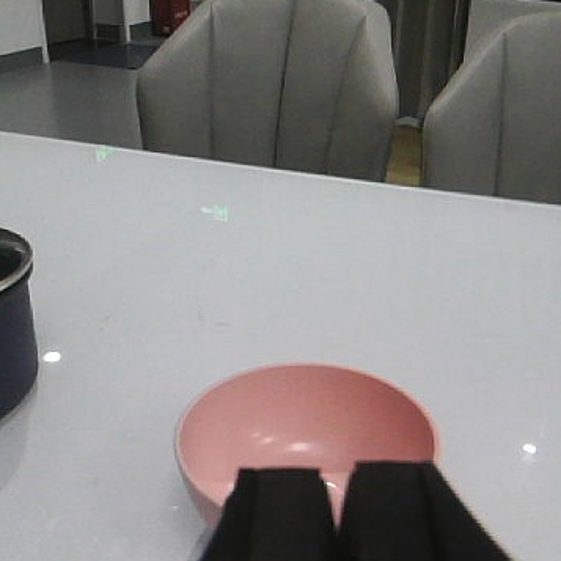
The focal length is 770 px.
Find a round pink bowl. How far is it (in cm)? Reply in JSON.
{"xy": [321, 417], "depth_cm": 45.2}
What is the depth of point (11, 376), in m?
0.49
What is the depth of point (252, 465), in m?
0.43
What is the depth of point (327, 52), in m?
1.28
